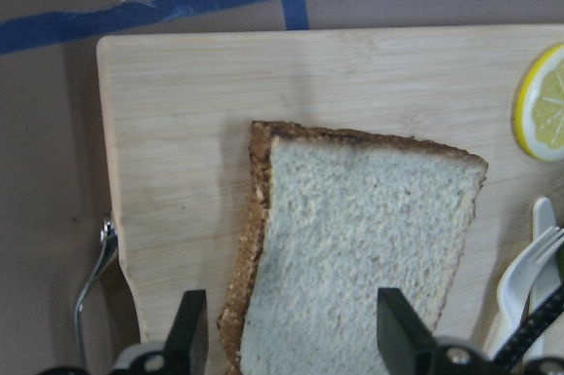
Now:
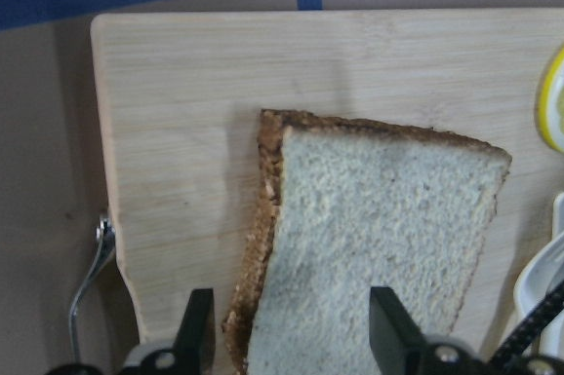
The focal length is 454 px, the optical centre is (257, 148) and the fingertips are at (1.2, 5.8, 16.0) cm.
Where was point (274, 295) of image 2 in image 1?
[265, 293]
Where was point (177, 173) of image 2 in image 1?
[174, 180]
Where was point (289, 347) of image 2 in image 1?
[279, 342]
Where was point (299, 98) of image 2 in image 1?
[287, 111]
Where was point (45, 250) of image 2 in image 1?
[53, 252]
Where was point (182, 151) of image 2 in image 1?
[180, 159]
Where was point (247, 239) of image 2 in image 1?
[240, 240]
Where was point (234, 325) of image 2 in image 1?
[228, 321]
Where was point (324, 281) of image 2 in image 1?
[312, 279]
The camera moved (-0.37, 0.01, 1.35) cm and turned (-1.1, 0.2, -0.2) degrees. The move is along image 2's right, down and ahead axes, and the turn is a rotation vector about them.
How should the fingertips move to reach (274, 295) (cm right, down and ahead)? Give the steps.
In image 1: (265, 293)
Lens distortion: small
With the camera's turn undone = (265, 293) rotated by (1.1, -0.2, 0.2) degrees = (263, 283)
Parallax in y = 283 - 295 = -12 px
Pixels from centre = 283 - 148 = 135 px
Depth = (focal length * move down - pixels from centre * move ahead) / parallax = (454 * 0.01 - 135 * 1.35) / (-12) = (4.54 - 182.25) / (-12) = -177.71 / (-12) = 14.8 cm
Right of the camera = (x - centre x) * depth / focal length = (274 - 257) * 14.8 / 454 = 0.6 cm
Down from the camera = (y - centre y) * depth / focal length = (295 - 148) * 14.8 / 454 = 4.8 cm
From the fingertips = (right, down, depth) - fingertips = (0.6, 4.8, 14.8) - (1.2, 5.8, 16.0) = (-0.6, -1.0, -1.2) cm
Between the fingers? maybe
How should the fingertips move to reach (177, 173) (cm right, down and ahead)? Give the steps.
In image 1: (174, 180)
Lens distortion: small
With the camera's turn undone = (174, 180) rotated by (1.1, -0.2, 0.2) degrees = (172, 171)
Parallax in x = 172 - 177 = -5 px, too small to triangulate
Depth by eye ~ 14.7 cm
Right of the camera = (x - centre x) * depth / focal length = (177 - 257) * 14.7 / 454 = -2.6 cm
Down from the camera = (y - centre y) * depth / focal length = (173 - 148) * 14.7 / 454 = 0.8 cm
From the fingertips = (right, down, depth) - fingertips = (-2.6, 0.8, 14.7) - (1.2, 5.8, 16.0) = (-3.8, -5.0, -1.3) cm
Between the fingers? no
